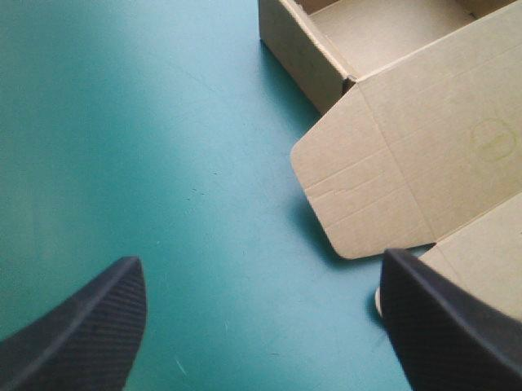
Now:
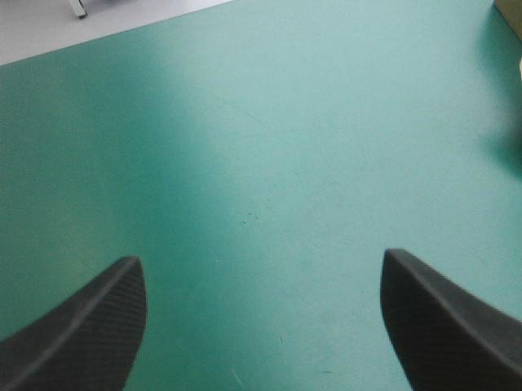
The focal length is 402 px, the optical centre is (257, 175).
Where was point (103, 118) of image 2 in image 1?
[26, 79]
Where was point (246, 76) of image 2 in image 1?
[191, 32]
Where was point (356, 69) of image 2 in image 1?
hidden
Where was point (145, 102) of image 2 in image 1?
[75, 60]
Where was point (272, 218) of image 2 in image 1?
[220, 194]
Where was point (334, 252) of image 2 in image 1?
[284, 228]
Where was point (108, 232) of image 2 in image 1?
[37, 212]
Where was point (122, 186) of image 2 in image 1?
[51, 159]
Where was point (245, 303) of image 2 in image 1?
[190, 286]
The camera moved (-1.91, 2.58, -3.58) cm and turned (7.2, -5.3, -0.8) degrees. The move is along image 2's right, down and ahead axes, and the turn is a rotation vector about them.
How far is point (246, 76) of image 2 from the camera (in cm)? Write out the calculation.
Match in image 1: (191, 32)
Lens distortion: small
Corrected for the turn = (191, 32) rotated by (-7.2, 5.3, 0.8) degrees = (232, 87)
Disparity in x = 232 - 246 = -14 px
Pixels from centre = 232 - 257 = -25 px
Depth = (focal length * move right - pixels from centre * move ahead) / disparity = (402 * (-1.91) - (-25) * (-3.58)) / (-14) = (-767.82 - 89.5) / (-14) = -857.32 / (-14) = 61.2 cm
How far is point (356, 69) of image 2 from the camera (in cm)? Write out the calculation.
Match in image 1: hidden, so can't triangulate
Estimated depth: about 60.5 cm
